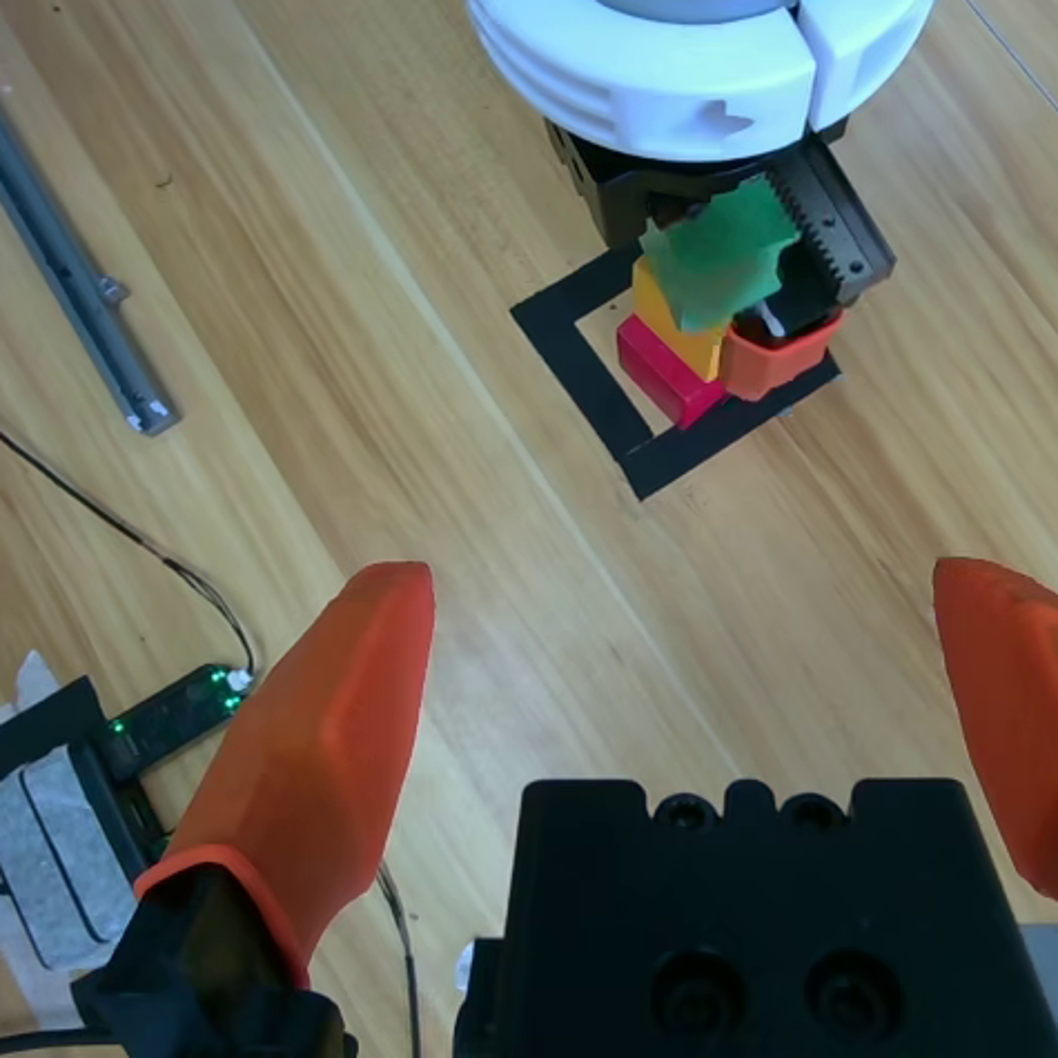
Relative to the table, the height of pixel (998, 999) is 28.7 centimetres.
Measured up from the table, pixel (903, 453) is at 0.0 centimetres.
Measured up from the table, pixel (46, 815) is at 2.0 centimetres.
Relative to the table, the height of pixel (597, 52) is 23.0 centimetres.
